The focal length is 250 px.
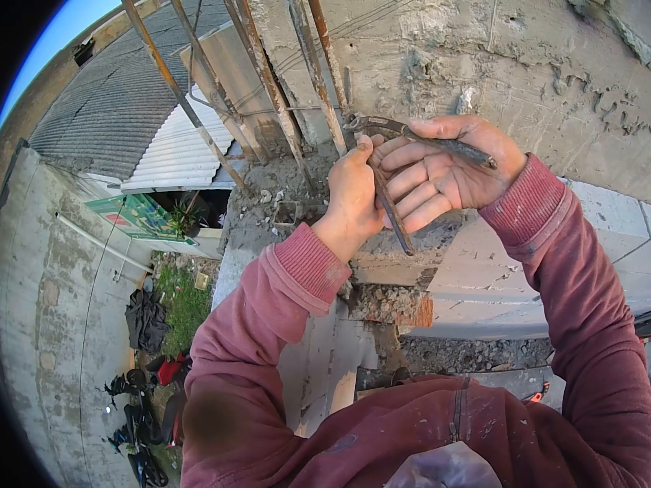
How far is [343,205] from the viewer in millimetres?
225

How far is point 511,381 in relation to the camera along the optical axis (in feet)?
3.12

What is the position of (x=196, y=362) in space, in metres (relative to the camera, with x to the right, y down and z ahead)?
(-0.142, 0.122, 0.219)

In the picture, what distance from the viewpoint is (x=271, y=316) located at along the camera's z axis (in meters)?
0.23

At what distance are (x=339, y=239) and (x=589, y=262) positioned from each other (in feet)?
0.78

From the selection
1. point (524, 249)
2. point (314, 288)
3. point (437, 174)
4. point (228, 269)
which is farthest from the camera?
point (228, 269)

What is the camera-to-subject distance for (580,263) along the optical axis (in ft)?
0.41

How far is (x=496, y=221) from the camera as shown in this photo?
0.17 meters

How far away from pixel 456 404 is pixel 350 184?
0.28m

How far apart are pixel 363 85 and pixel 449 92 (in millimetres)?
110

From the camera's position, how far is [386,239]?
0.39m

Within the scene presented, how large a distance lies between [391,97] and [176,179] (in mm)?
2035

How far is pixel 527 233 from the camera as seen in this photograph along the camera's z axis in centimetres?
15.3

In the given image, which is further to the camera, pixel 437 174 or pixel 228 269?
pixel 228 269

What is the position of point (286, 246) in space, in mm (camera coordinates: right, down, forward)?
(-38, 2, 240)

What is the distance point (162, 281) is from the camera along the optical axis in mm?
4098

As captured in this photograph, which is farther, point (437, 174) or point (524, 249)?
point (437, 174)

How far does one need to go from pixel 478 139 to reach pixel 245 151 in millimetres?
397

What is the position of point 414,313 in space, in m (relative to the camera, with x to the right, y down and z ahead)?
(0.223, 0.179, 0.593)

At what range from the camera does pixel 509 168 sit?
0.15 meters

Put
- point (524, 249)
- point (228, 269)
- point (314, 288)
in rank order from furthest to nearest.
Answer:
point (228, 269), point (314, 288), point (524, 249)

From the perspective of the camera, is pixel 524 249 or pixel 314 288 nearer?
pixel 524 249

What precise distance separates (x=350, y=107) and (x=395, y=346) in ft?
1.55
